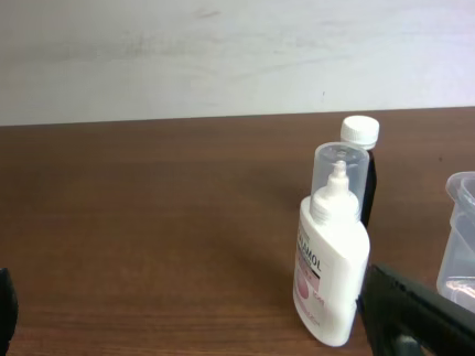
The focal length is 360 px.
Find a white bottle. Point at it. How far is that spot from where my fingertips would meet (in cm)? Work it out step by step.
Where the fingertips would meet: pixel (188, 285), depth ≈ 9.5 cm
White bottle: pixel (334, 240), depth ≈ 21.6 cm
Forward = object depth - fingertip depth = 21.6 - 9.5 = 12.1 cm
Right of the fingertips ≈ 8.7 cm
Down from the fingertips ≈ 1.6 cm
Distance = sqrt(forward^2 + right^2 + down^2) = sqrt(12.1^2 + 8.7^2 + 1.6^2) = 15.0 cm
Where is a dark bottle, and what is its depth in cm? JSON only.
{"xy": [360, 126], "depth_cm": 30.4}
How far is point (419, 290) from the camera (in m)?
0.076
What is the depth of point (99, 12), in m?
0.560
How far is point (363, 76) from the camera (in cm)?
56.9
